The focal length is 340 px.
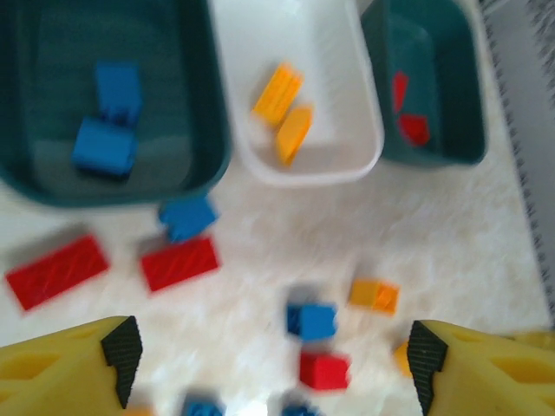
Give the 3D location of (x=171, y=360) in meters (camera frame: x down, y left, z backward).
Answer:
(0.129, 0.087, -0.292)

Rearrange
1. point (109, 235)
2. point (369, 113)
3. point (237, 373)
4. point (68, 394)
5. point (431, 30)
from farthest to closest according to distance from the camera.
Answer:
point (431, 30) > point (369, 113) > point (237, 373) > point (109, 235) > point (68, 394)

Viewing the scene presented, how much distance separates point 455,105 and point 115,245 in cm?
46.7

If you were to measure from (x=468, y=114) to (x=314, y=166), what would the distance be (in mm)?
242

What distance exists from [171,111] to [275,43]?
15.4 cm

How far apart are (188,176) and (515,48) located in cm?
67.3

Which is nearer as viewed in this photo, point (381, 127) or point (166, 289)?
point (166, 289)

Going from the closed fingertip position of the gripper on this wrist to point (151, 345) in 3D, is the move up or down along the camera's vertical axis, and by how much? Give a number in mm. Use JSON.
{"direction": "down", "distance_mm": 80}

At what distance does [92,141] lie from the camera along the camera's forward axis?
262mm

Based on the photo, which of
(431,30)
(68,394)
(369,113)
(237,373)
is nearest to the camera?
(68,394)

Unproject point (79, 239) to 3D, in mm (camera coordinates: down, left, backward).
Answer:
(23, 157, -276)

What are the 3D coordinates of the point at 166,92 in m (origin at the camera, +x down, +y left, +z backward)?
(-0.113, 0.100, -0.324)

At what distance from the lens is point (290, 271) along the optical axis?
0.35 metres

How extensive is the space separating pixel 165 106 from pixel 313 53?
0.649ft

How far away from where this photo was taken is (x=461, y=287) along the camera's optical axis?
46.4cm

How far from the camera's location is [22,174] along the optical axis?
0.828 feet

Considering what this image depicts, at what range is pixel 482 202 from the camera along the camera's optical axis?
0.52 metres

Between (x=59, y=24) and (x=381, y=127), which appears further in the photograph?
(x=381, y=127)

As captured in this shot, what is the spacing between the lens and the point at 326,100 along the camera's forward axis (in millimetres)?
407

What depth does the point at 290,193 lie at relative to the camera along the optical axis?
1.215 ft

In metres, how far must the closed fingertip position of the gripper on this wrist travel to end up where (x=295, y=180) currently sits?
0.22

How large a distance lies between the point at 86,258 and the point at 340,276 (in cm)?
25.3

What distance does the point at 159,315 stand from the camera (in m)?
0.29

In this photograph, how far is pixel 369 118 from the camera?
0.37 m

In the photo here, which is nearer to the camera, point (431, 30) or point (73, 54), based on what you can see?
point (73, 54)

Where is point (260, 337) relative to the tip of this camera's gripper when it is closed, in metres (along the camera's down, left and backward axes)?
(0.088, 0.012, -0.236)

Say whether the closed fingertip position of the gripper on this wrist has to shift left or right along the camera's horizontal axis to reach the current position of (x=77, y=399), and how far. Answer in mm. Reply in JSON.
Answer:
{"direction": "left", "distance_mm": 39}
